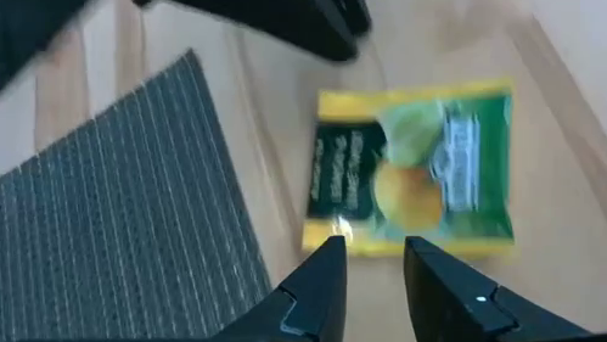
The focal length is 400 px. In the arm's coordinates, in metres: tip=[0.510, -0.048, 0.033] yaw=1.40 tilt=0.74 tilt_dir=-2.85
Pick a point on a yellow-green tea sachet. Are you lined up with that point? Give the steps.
Yellow-green tea sachet: at (414, 167)
Spot straight below the gripper: (412, 271)
Offset right in the image ≈ 0.002 m
Offset up in the image ≈ 0.039 m
Image right, in the arm's axes = (cos(yaw), sin(yaw)) = (cos(1.40), sin(1.40)) = (0.170, 0.985)
Image up, in the arm's axes = (-sin(yaw), cos(yaw)) = (-0.985, 0.170)
Move = offset right × image right + offset up × image up = 0.002 × (0.170, 0.985) + 0.039 × (-0.985, 0.170) = (-0.038, 0.009) m
New position = tip + move = (0.510, -0.048) + (-0.038, 0.009) = (0.472, -0.039) m
Length of the move = √((-0.038)² + 0.009²) = 0.039 m
Lined up (within 0.02 m)? 0.039 ≥ 0.02, so no
